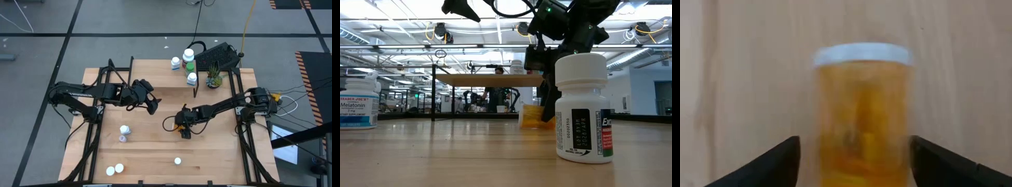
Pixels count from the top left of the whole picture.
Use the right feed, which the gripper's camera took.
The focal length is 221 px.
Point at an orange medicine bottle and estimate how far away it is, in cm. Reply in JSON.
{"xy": [864, 130], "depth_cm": 10.2}
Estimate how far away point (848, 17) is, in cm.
12.9
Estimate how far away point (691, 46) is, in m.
0.138
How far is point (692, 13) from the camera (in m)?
0.141
